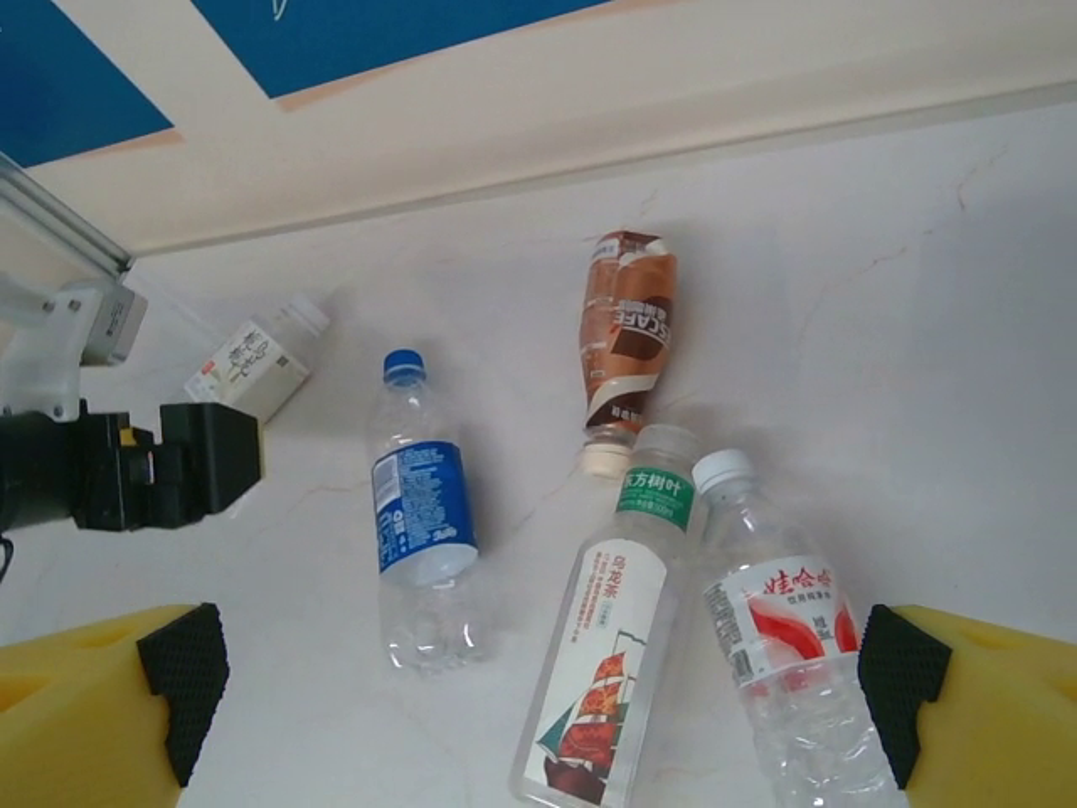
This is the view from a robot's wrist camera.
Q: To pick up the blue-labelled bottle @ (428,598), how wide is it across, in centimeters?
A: Maybe 5.8 centimeters.
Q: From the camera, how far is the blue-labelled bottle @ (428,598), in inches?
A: Close to 15.1 inches.
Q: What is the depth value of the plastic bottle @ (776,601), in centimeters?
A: Depth: 29.4 centimeters.
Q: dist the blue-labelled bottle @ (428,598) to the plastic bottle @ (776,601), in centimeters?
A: roughly 19.3 centimeters
